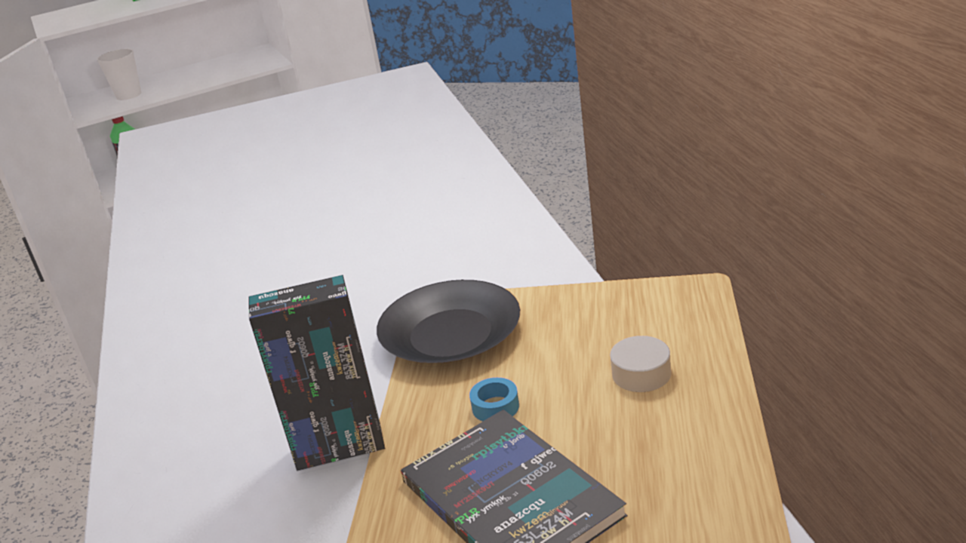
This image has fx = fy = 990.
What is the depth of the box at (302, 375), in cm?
88.9
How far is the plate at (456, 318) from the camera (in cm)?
109.8
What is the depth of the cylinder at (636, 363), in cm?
95.6
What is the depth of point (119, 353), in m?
1.18
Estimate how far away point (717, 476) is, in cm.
86.6
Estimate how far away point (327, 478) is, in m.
0.94
